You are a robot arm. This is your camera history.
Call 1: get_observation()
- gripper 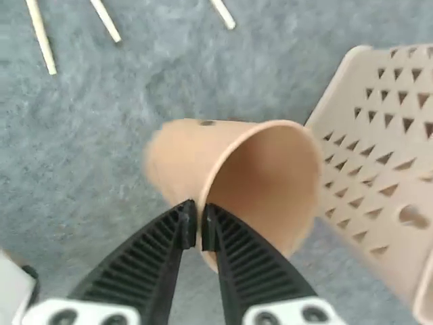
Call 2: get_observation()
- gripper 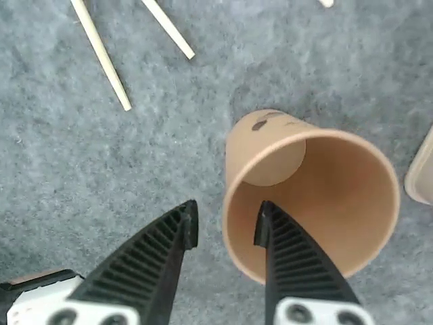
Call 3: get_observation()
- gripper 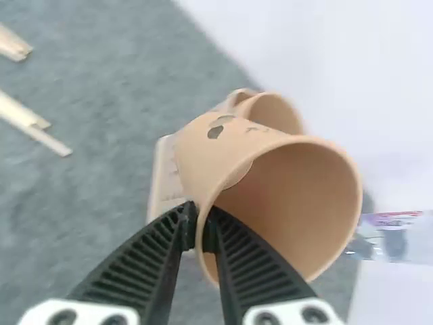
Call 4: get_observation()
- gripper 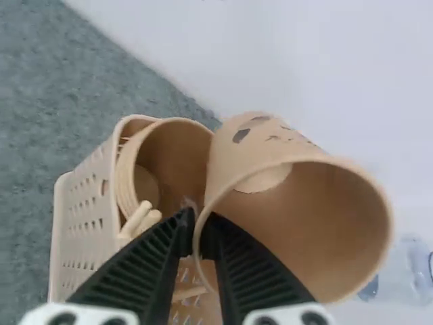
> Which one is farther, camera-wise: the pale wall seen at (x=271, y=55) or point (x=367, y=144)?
point (x=367, y=144)
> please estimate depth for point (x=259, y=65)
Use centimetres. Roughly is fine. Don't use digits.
thirty-six centimetres
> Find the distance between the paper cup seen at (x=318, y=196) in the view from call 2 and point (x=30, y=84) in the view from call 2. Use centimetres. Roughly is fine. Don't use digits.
eighteen centimetres
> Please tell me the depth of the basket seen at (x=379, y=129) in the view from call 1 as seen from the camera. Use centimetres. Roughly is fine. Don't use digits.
twenty centimetres
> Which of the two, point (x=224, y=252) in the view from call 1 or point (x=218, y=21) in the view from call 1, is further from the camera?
point (x=218, y=21) in the view from call 1
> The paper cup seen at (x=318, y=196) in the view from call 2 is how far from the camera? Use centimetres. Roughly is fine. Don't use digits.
eighteen centimetres
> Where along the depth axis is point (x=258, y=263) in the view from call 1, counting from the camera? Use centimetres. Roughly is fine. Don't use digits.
ten centimetres
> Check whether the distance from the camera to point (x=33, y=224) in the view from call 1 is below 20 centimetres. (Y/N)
N
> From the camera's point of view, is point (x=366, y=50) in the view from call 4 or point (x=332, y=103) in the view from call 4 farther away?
point (x=332, y=103) in the view from call 4
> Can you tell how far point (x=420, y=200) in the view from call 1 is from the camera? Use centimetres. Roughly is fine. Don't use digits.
sixteen centimetres
